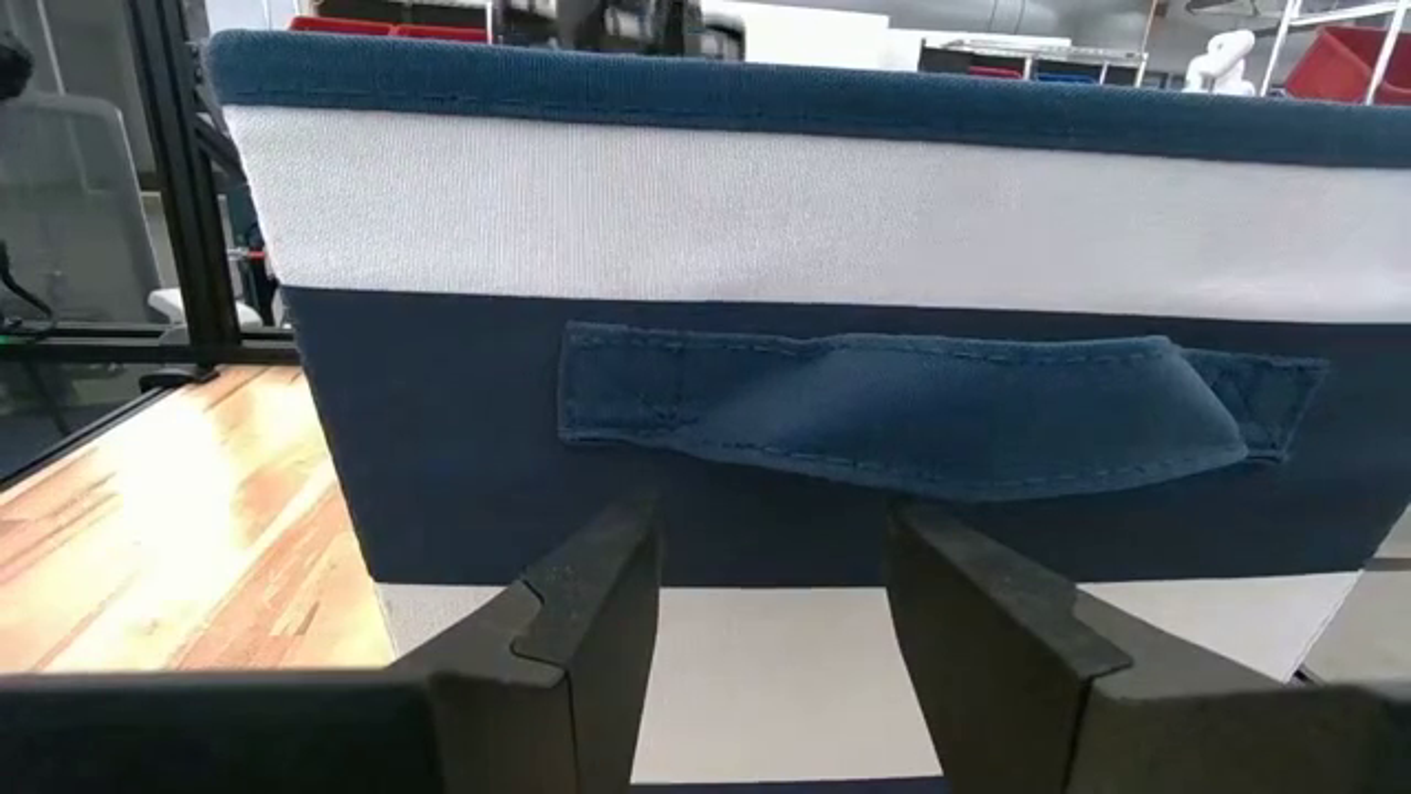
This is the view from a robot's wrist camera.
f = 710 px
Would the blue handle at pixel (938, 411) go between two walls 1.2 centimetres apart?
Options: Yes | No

No

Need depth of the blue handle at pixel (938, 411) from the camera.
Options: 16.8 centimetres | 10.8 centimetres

10.8 centimetres

